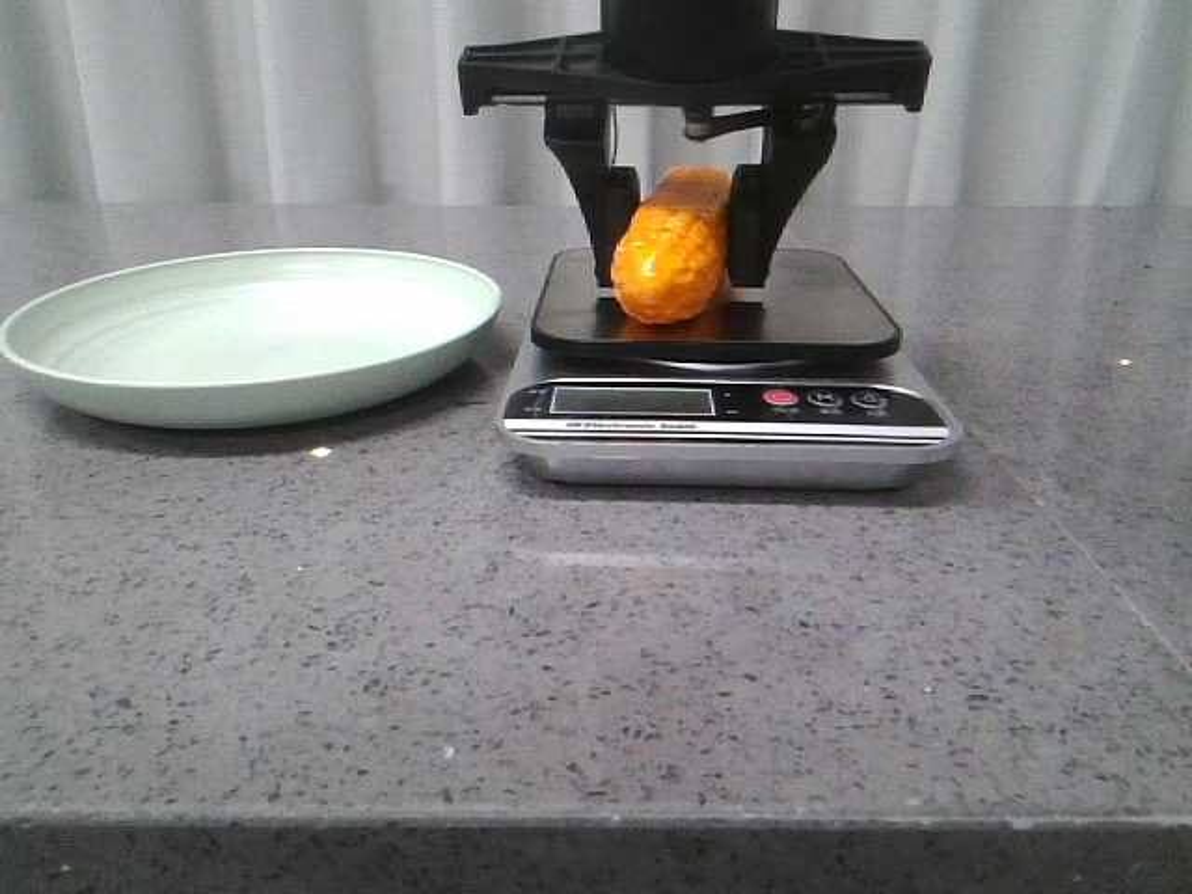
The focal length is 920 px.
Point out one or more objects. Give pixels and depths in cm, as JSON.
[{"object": "pale green plate", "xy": [153, 345], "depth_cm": 42.5}]
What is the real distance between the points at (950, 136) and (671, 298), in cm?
54.1
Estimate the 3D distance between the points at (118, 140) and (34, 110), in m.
0.108
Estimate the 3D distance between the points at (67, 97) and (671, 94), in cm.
75.0
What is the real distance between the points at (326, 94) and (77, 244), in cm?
30.1
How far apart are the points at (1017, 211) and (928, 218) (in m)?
0.120
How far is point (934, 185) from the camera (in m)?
0.756
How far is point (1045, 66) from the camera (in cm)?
78.4
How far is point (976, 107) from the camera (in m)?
0.805
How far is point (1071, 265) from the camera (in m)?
0.780
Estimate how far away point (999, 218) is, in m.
0.831
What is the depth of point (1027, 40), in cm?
78.5
